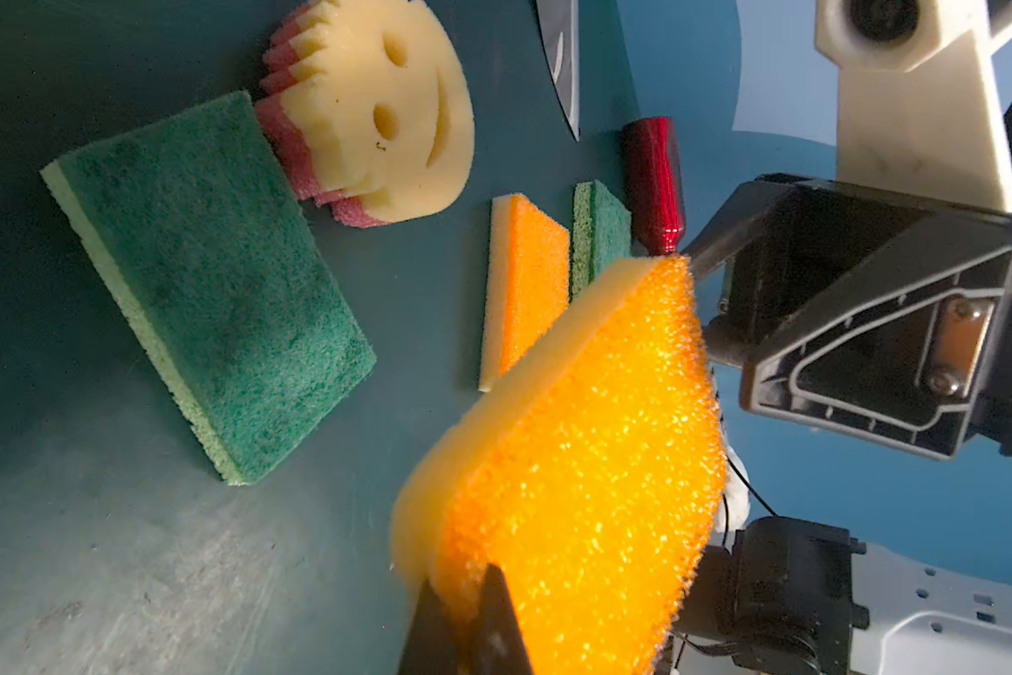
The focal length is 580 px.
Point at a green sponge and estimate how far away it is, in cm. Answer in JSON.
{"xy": [176, 198], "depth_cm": 18.9}
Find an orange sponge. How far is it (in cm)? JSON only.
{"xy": [571, 482], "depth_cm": 11.3}
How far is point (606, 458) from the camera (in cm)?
12.2
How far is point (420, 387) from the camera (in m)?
0.302
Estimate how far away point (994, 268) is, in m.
0.161
